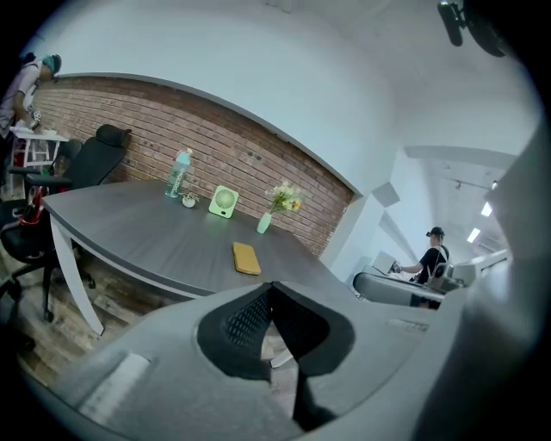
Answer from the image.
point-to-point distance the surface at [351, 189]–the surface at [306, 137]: 70.1 centimeters
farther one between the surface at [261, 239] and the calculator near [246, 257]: the surface at [261, 239]
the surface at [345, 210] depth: 132.6 centimeters
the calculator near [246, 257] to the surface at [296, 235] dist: 87.8 centimeters
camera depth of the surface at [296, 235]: 123.2 centimeters
